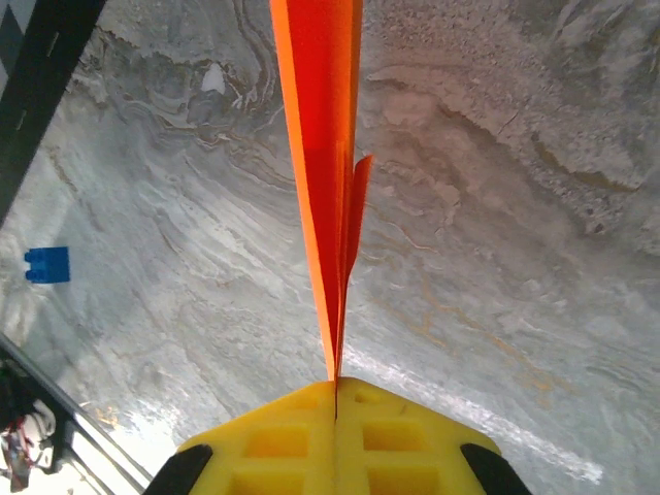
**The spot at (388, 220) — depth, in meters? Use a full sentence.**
The distance between the lens and the spot at (388, 220) is 0.190 meters.

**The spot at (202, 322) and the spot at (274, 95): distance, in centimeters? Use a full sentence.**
The spot at (202, 322) and the spot at (274, 95) sit about 15.0 centimeters from each other.

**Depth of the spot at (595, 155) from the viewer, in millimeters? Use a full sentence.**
The estimated depth of the spot at (595, 155) from the camera is 145 millimeters.

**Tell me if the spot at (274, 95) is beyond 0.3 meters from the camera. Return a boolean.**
False

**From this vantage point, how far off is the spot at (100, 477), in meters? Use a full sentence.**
Measured from the camera, the spot at (100, 477) is 0.348 meters away.

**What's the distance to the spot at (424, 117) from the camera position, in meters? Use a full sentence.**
The distance between the lens and the spot at (424, 117) is 0.179 meters.

